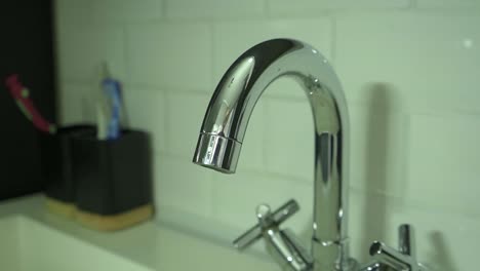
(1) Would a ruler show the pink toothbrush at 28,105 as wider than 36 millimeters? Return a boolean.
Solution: false
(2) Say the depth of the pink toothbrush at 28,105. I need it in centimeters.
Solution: It's 99.3 centimeters away.
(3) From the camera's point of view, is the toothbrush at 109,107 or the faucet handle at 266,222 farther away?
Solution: I'd go with the toothbrush.
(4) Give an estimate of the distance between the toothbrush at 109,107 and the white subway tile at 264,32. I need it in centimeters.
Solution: That's roughly 21.4 centimeters.
